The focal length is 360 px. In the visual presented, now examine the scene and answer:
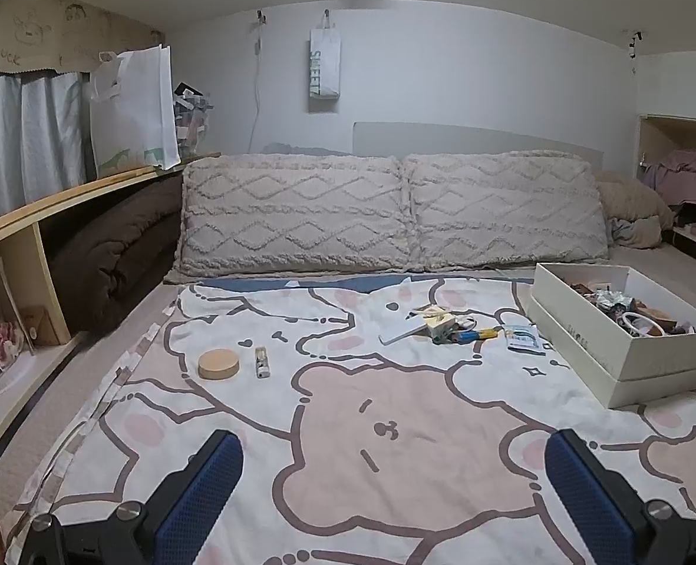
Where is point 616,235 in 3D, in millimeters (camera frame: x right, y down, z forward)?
(1037, -223, 1133)

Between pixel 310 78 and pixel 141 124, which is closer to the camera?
pixel 141 124

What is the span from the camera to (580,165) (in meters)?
1.022

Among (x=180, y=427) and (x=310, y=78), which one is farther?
(x=310, y=78)

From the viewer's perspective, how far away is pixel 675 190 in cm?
106.1

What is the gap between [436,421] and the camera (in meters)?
0.415

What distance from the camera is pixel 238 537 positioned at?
10.28 inches

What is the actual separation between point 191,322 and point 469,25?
1503 mm

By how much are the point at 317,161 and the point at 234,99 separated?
2.144 feet

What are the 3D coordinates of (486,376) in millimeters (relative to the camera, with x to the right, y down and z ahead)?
(200, 135, 484)

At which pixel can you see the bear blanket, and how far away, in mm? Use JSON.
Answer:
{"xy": [371, 438], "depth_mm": 393}

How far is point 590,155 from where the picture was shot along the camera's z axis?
4.443 feet

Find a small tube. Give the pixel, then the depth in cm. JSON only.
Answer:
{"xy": [262, 363], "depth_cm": 55.4}

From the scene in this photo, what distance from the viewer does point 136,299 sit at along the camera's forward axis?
0.747 metres

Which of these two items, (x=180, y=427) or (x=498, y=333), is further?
(x=498, y=333)

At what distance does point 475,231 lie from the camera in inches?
38.72

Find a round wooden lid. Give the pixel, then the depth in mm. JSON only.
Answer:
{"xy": [219, 365], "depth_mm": 526}

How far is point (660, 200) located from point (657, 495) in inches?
57.61

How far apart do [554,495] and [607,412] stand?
0.181 meters

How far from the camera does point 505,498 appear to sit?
288 millimetres
